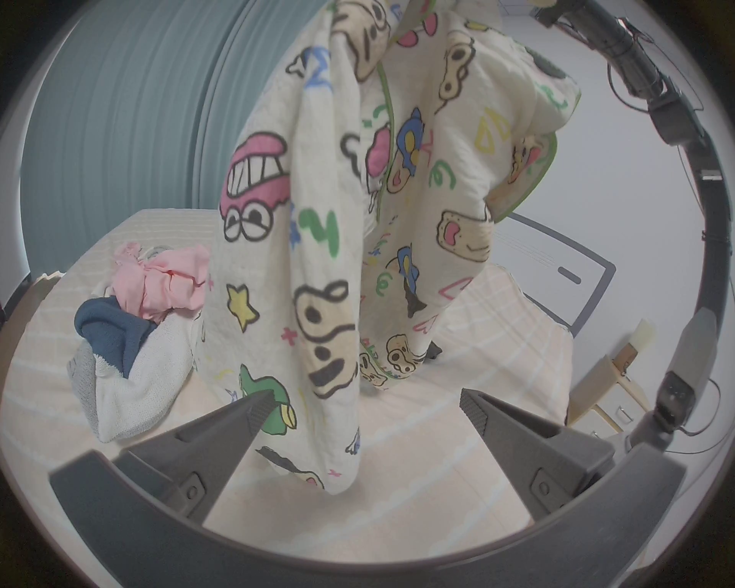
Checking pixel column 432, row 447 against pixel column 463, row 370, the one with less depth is pixel column 432, row 447.
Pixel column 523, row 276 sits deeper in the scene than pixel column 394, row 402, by 77.4 cm.
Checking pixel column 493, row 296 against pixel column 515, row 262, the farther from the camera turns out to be pixel column 515, row 262.
